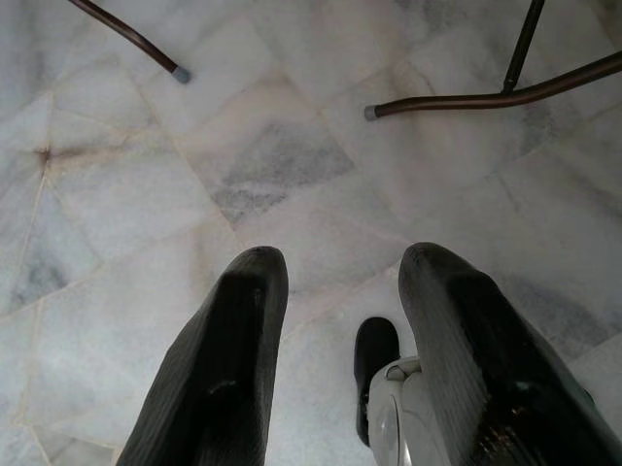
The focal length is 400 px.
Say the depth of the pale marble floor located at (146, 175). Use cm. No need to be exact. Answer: Depth: 77 centimetres.
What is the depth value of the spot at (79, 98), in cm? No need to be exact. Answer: I'd estimate 83 centimetres.
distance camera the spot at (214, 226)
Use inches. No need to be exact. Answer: That's 29 inches.
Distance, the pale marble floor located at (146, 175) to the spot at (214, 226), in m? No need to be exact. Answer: Just about 0.18 metres.
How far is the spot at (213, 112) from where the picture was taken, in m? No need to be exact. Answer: Estimated at 0.79 metres.
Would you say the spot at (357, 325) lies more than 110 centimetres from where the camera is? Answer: No.
